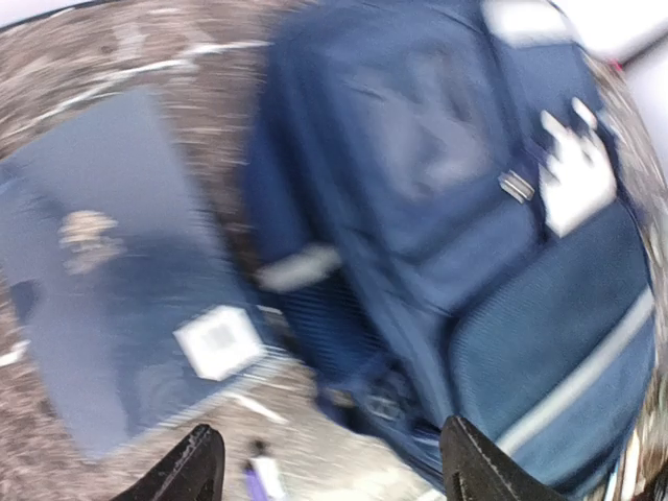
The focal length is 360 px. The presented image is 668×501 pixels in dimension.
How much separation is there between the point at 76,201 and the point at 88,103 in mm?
96

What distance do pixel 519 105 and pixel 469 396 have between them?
202 mm

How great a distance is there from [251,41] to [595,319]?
0.366 metres

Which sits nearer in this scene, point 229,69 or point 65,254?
point 65,254

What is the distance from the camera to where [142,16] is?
25.0 centimetres

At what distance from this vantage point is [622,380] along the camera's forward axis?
0.718 feet

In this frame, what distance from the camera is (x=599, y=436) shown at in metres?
0.215

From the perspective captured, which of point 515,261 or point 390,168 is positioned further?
point 515,261

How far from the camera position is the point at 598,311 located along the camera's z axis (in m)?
0.222

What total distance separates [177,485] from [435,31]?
0.809 ft

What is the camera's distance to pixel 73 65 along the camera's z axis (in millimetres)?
226

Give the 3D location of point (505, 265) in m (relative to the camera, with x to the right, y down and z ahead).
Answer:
(0.114, 0.009, 0.207)

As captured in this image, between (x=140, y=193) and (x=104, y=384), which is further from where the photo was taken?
(x=140, y=193)

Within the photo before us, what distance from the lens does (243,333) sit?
0.666ft

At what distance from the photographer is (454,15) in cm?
19.1

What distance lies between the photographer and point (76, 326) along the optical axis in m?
0.177

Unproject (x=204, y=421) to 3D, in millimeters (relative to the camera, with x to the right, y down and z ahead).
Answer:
(-78, 109, 205)

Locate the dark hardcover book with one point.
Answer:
(125, 282)
